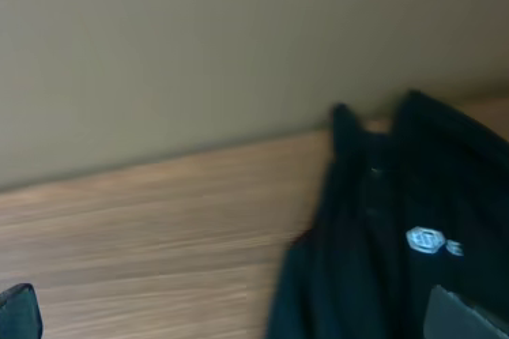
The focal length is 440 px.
Measured left/right from the fingertips, the small white logo at (x=426, y=240) sits 14.4cm to the right.
The forward distance from the fingertips along the approach axis to the small white logo at (x=426, y=240) is 21.3cm.
To line the gripper up with the dark cloth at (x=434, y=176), it needs to move 16.6cm to the right.
The range from the camera to the dark cloth is 38.2cm.
